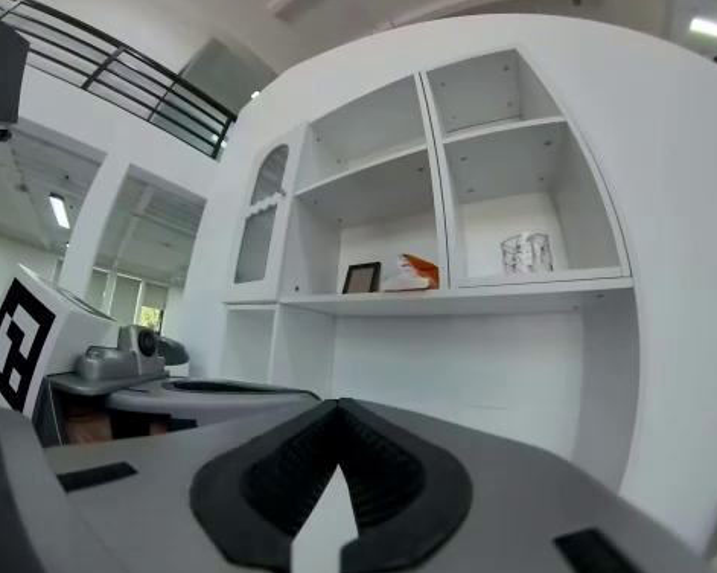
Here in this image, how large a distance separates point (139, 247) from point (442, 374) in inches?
195.61

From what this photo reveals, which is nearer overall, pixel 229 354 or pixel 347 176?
pixel 347 176

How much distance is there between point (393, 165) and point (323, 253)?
13.97 inches

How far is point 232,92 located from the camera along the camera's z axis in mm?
2497

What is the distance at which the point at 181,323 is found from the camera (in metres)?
1.558

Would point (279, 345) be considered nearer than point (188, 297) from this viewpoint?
Yes

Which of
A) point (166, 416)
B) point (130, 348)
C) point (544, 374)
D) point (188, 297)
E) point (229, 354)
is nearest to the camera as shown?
point (166, 416)

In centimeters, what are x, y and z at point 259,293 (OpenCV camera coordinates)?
(-27.2, 1.9, 59.7)

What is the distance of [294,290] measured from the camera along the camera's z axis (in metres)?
0.619

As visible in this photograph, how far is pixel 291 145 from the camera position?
0.712m

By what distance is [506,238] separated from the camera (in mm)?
552

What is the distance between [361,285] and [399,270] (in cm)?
32.2

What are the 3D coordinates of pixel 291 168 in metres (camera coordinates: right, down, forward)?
(-0.210, -0.381, 0.670)

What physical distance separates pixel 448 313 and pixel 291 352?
0.419m

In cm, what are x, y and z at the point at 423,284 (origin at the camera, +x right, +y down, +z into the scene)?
(11.0, -0.4, 38.0)

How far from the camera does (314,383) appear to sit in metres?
0.654

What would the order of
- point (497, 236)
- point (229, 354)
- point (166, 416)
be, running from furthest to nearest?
point (229, 354) > point (497, 236) > point (166, 416)

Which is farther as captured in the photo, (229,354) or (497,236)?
(229,354)

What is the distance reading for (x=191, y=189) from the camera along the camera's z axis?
175.5 cm

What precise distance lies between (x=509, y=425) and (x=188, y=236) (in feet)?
12.940

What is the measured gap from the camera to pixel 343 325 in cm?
74.9

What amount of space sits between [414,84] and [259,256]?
702 millimetres

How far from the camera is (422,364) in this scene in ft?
1.950
